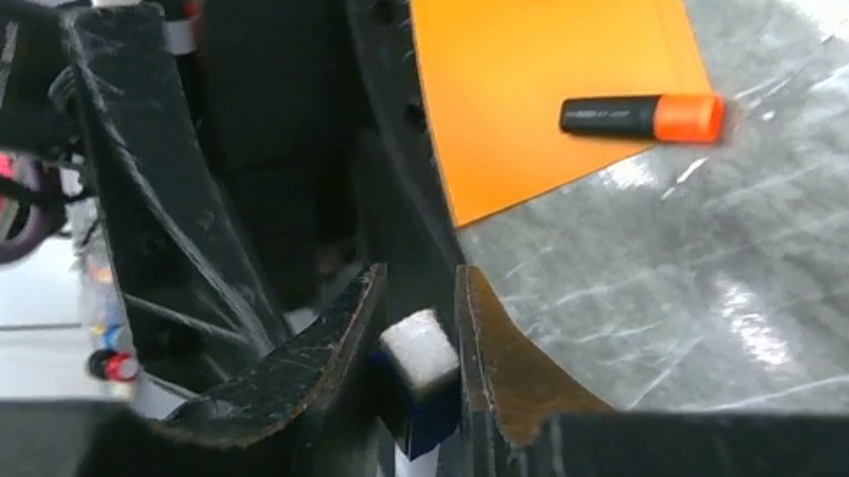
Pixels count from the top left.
Give me the width of the highlighter at (672, 118), please. Measure in mm. Roughly is fine. Number only.
26

Of the highlighter at (672, 118) and the orange folder, which lies nearer to the camera?
highlighter

Please give distance of the orange folder at (506, 49) from the highlighter at (672, 118). Measure in mm. Roughly is fine. Number only.
159

